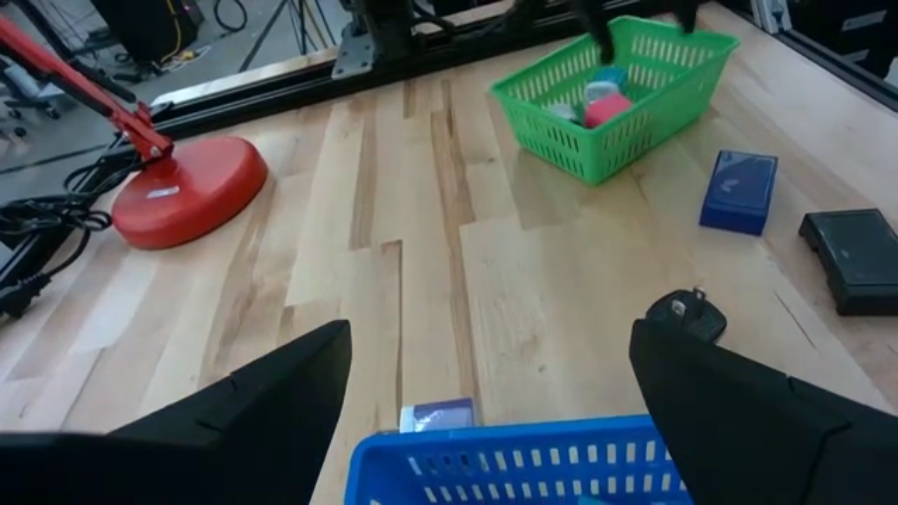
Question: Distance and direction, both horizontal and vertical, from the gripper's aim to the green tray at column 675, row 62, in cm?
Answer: Right 17.2 centimetres, up 7.9 centimetres.

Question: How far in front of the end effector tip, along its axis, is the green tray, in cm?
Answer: 30.8 centimetres.

